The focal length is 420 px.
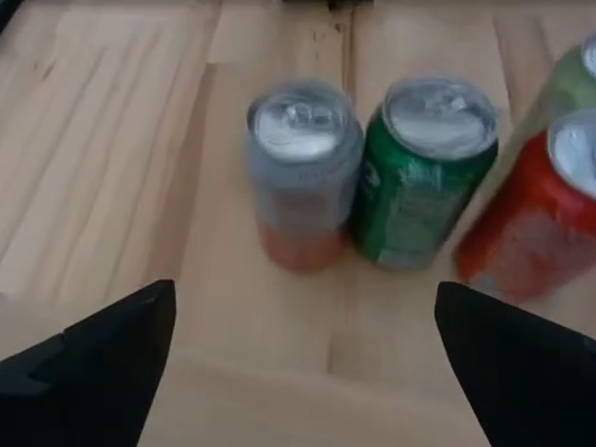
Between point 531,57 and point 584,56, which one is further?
point 531,57

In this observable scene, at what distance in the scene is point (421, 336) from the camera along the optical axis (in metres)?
0.277

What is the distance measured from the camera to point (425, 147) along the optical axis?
19.9cm

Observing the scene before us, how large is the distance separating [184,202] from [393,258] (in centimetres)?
16.8

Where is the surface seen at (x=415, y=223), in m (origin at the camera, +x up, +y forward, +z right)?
(0.000, 0.231, 0.062)

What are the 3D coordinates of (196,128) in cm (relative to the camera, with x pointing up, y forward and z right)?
(8.5, 37.4, -9.2)

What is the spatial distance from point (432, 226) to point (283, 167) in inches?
3.49

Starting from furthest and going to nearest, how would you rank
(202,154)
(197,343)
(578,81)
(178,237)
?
(202,154) → (178,237) → (197,343) → (578,81)

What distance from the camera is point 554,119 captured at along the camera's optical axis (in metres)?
0.242

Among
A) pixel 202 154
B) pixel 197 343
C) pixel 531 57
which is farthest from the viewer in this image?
pixel 531 57

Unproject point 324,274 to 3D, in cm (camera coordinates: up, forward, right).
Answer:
(-3.6, 30.0, 1.8)

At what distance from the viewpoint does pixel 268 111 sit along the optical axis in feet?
0.723

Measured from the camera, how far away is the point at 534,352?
0.248 ft

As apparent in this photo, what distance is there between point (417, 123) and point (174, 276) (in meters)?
0.196

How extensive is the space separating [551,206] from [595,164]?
2.5 centimetres

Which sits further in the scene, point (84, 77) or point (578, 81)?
point (84, 77)

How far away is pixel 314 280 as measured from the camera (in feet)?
0.978

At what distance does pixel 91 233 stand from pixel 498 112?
13.86 inches

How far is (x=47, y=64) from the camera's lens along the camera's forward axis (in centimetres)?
42.7

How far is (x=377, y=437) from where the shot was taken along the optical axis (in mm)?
211

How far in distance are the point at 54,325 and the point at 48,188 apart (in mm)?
152

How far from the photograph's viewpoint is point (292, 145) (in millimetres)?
207

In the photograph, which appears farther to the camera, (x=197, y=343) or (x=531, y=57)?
(x=531, y=57)
